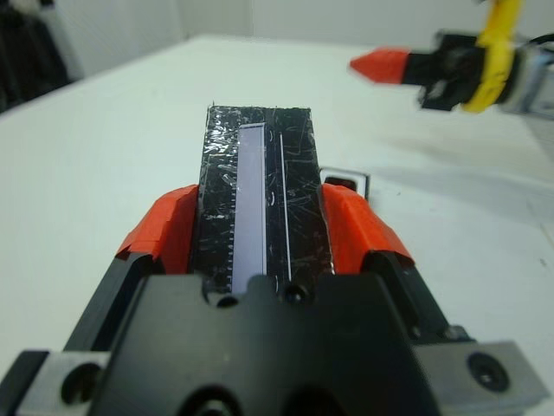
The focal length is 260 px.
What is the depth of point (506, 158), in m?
0.288
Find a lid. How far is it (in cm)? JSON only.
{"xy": [260, 199], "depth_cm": 11.5}
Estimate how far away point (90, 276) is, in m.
0.201
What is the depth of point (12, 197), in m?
0.281
